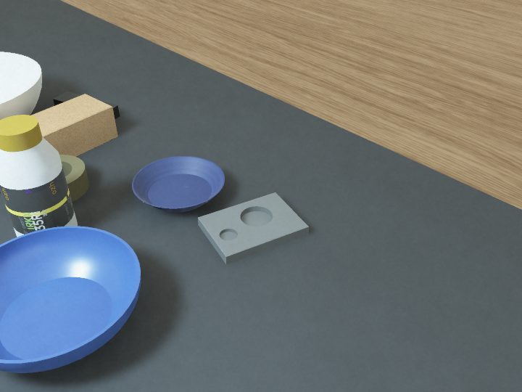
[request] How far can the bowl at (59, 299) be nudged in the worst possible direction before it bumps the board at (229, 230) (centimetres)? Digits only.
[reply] 7
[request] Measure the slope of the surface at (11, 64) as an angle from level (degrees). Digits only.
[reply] 73
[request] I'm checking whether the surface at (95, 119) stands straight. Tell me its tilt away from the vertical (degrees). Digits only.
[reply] 0
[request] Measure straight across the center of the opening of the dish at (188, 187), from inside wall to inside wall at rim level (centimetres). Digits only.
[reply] 8
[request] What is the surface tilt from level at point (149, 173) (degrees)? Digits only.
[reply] 48
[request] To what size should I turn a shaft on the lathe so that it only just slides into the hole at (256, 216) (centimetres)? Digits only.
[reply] 3
